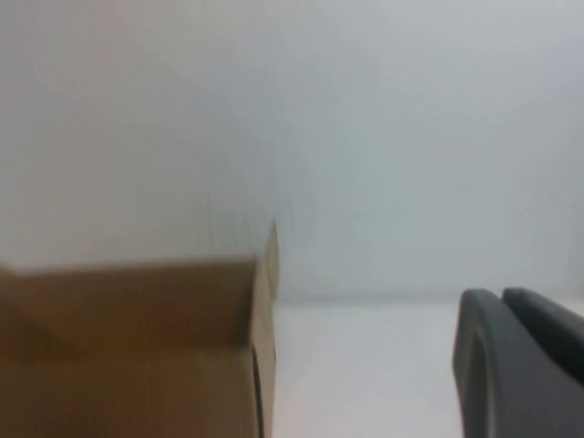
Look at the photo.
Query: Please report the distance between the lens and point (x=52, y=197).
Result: 26.1 inches
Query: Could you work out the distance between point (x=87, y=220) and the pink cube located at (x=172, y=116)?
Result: I can't spot any pink cube.
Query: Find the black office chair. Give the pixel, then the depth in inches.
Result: I can't see the black office chair here.
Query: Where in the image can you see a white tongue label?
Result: I can't find the white tongue label in this picture.
